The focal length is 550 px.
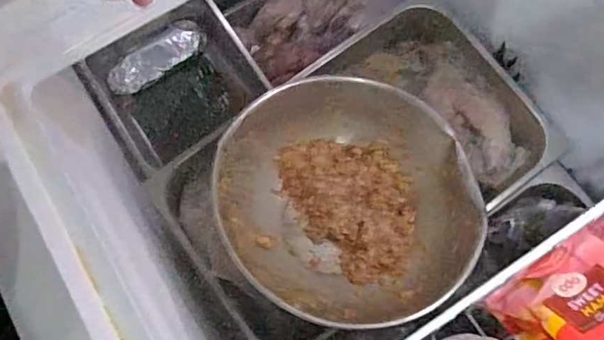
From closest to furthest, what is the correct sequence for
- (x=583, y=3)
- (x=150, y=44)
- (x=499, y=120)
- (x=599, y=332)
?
(x=599, y=332), (x=583, y=3), (x=499, y=120), (x=150, y=44)

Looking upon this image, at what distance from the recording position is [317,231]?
783 millimetres

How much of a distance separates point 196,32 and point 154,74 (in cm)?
11.4

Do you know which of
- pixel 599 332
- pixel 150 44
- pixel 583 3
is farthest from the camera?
pixel 150 44

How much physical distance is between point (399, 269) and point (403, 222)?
0.231 feet

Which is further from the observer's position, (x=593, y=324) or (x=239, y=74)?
(x=239, y=74)

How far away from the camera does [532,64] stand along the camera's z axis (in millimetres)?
811

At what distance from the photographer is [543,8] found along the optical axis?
0.750 metres

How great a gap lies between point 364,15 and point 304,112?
0.416 m

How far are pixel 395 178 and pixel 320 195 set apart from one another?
11.0cm

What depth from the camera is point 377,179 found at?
31.29 inches

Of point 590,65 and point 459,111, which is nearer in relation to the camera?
point 590,65

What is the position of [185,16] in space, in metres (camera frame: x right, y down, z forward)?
(-0.222, -0.293, 1.060)

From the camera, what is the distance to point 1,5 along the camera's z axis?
0.478 meters

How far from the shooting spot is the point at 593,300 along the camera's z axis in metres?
0.509

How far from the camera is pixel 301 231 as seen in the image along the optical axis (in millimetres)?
791

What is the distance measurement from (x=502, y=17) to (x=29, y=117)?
2.155ft

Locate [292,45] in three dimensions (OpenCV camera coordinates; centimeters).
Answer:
(-2.1, -27.0, 120.6)

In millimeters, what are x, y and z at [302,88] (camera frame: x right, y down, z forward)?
(0, -120, 815)

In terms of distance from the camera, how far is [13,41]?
0.491m

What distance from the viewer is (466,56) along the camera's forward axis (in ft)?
2.840

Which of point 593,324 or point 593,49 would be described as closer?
point 593,324

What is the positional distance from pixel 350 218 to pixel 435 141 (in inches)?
6.50
